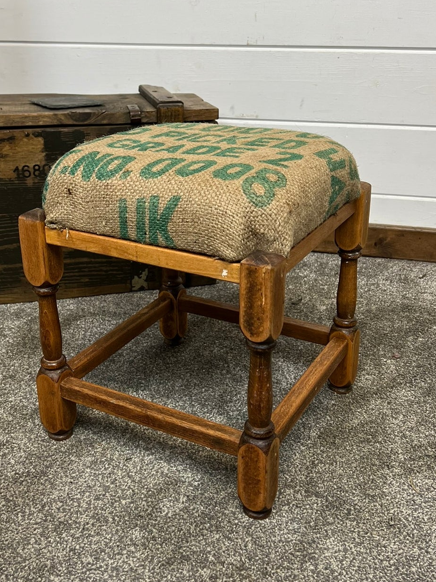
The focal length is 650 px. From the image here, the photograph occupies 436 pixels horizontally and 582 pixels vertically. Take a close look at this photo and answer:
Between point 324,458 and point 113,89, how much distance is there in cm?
115

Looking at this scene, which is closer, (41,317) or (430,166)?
(41,317)

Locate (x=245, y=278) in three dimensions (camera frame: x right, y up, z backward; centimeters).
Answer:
(3, 1, -73)

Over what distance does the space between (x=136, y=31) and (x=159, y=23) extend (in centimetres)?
6

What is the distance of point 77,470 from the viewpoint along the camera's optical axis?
0.93 metres

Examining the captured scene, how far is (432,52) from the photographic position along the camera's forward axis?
1553mm

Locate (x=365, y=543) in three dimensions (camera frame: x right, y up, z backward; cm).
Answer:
(18, -31, -82)

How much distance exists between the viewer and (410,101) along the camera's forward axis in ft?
5.26

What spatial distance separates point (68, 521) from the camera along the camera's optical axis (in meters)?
0.84

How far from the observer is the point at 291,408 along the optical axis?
0.89 metres

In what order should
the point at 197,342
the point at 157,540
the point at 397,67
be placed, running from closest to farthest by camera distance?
the point at 157,540, the point at 197,342, the point at 397,67

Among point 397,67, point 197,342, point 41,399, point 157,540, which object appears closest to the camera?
point 157,540

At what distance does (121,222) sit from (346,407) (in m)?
0.51

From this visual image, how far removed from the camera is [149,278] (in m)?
1.50

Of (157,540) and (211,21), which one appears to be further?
(211,21)

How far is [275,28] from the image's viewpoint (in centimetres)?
158

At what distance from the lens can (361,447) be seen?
3.25 feet

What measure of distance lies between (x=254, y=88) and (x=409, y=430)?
0.98 metres

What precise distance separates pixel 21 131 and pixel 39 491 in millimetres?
757

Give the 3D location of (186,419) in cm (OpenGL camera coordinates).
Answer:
(-4, -17, -87)

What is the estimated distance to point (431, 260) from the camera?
1.71 metres

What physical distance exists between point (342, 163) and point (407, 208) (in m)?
0.85

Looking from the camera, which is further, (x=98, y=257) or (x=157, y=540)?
(x=98, y=257)
